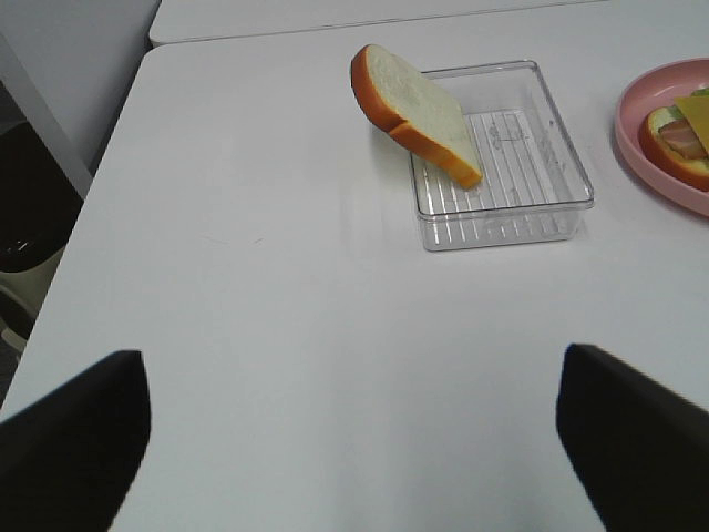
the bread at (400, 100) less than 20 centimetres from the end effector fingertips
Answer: no
